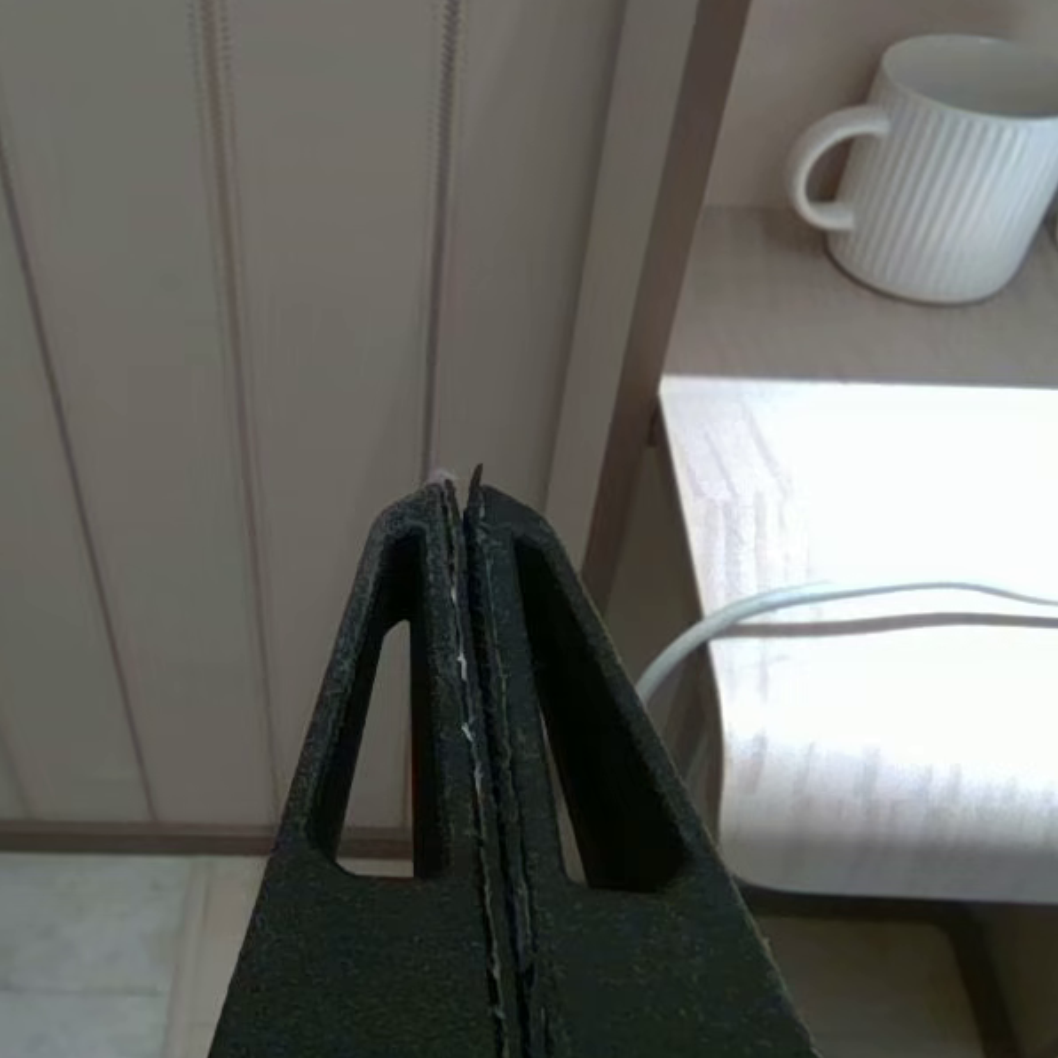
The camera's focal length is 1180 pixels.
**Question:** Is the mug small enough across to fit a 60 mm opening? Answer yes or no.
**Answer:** No.

